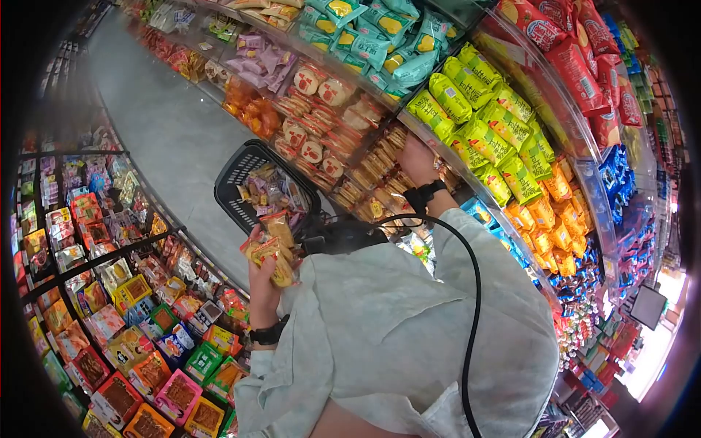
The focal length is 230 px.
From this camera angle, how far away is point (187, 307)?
1031 millimetres

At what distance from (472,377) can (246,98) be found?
968mm

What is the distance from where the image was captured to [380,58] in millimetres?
322

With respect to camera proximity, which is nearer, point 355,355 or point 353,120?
point 355,355

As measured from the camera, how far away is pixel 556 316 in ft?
1.771

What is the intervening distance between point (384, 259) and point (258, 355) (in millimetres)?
324

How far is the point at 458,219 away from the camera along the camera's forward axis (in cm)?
39.6

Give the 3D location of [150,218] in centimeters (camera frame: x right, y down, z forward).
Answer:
(-161.8, -1.9, 122.3)

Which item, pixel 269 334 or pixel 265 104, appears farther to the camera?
pixel 265 104

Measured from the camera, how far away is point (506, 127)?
12.17 inches

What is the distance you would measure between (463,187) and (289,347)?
653 mm

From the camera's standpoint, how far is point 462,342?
0.189 m

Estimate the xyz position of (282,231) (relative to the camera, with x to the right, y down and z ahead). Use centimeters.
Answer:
(-13.7, 2.0, 40.9)

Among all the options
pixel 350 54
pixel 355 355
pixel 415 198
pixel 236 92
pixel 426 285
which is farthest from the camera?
pixel 236 92

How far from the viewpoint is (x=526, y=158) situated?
0.336 meters

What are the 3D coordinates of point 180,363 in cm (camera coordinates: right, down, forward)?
(-96.1, 78.7, 75.3)

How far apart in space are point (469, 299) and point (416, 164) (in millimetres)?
329

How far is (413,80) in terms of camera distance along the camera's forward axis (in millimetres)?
315

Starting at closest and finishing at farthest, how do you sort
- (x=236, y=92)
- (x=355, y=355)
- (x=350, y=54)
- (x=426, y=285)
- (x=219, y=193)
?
(x=355, y=355), (x=426, y=285), (x=350, y=54), (x=236, y=92), (x=219, y=193)

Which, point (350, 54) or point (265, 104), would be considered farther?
point (265, 104)

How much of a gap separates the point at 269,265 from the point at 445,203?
35.8 cm

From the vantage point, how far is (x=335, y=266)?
1.270ft

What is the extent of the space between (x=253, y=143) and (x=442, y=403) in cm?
111.8
